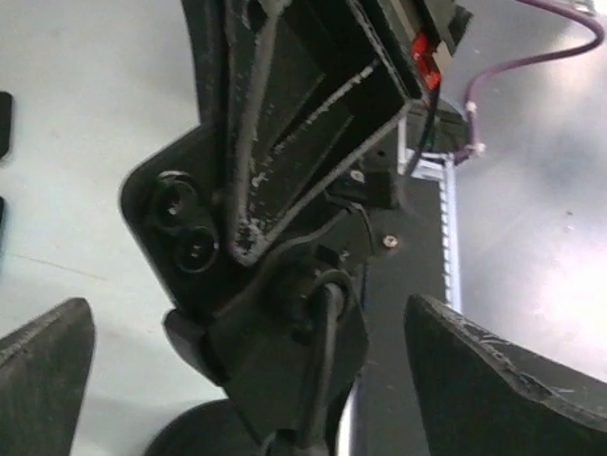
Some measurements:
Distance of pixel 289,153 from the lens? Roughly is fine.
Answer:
18 cm
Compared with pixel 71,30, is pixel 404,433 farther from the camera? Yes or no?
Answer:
no
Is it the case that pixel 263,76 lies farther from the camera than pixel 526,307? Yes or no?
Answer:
no
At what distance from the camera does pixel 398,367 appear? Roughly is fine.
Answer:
36 cm
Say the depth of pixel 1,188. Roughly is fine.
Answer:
37 cm
